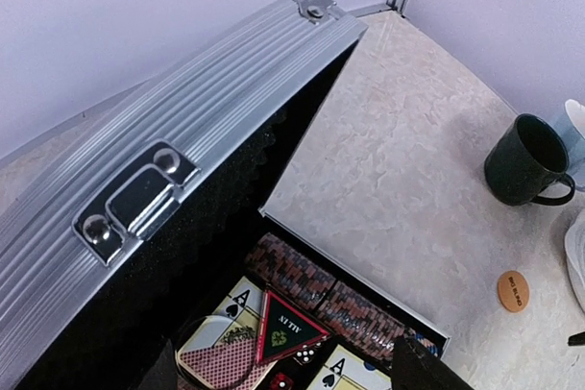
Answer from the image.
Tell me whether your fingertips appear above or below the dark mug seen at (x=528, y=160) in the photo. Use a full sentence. The fingertips appear below the dark mug seen at (x=528, y=160) in the photo.
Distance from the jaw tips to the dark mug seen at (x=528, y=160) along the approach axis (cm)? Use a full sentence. In the pointing direction, the distance still to close between the jaws and the dark mug seen at (x=528, y=160) is 22.0cm.
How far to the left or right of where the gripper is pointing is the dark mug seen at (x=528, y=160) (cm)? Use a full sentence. The arm's lateral step to align the jaws with the dark mug seen at (x=528, y=160) is 27.3cm to the right.
